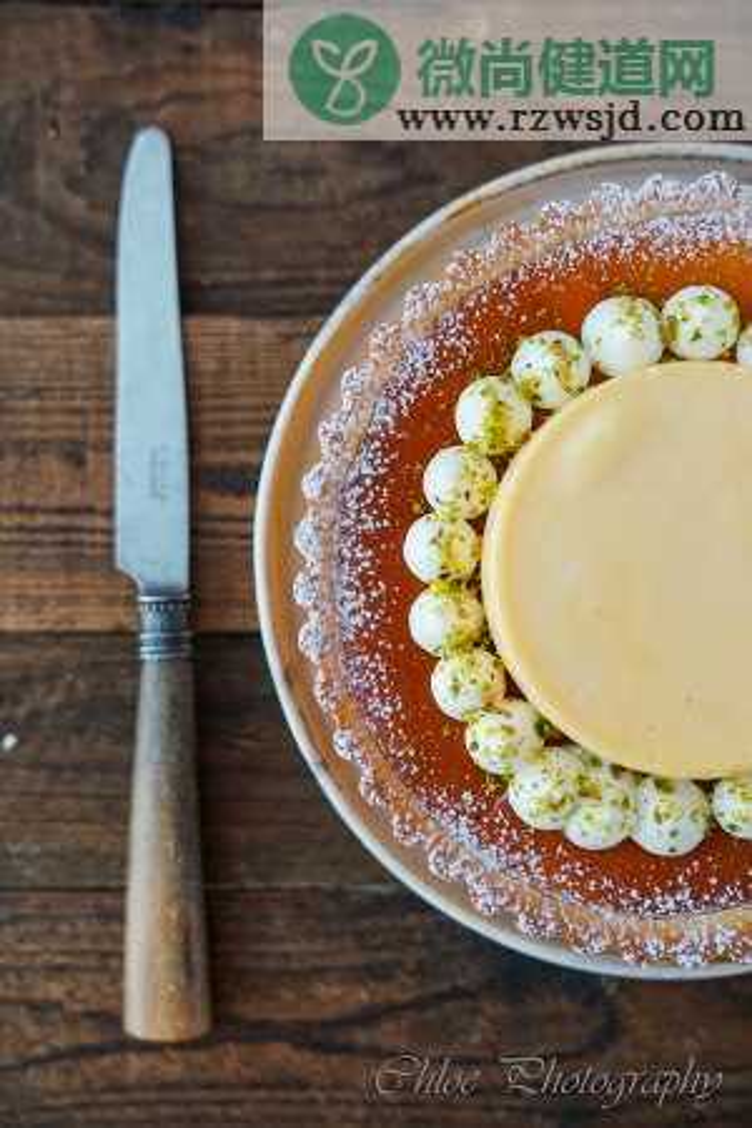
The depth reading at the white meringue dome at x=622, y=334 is 54.6 cm.
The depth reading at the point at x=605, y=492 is 54.9 cm.
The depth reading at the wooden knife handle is 58.9 cm.
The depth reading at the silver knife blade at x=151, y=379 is 59.9 cm.
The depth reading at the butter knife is 59.0 cm.
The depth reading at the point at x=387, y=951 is 60.8 cm.
